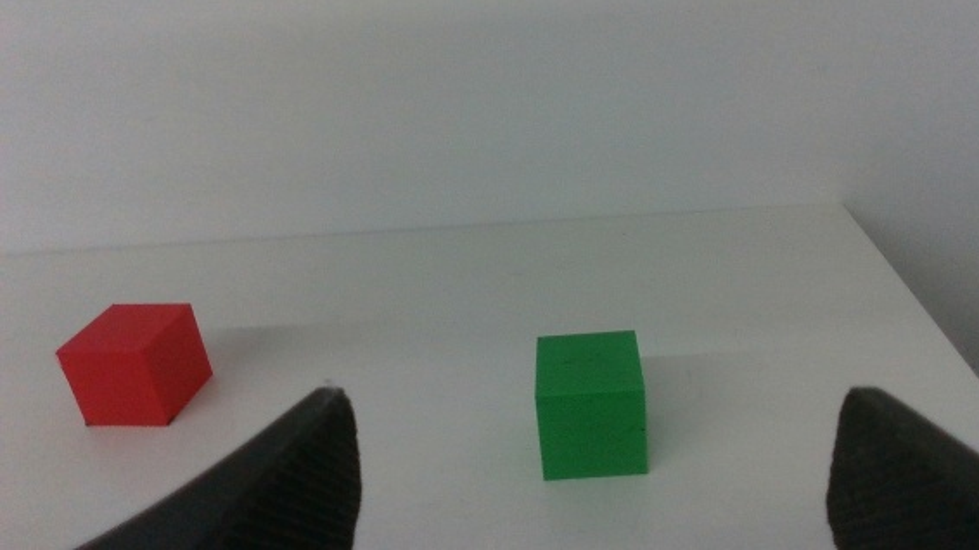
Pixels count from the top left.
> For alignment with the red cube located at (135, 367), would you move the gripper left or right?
left
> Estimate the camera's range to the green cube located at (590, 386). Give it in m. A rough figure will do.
0.36
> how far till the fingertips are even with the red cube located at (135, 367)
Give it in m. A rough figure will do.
0.27
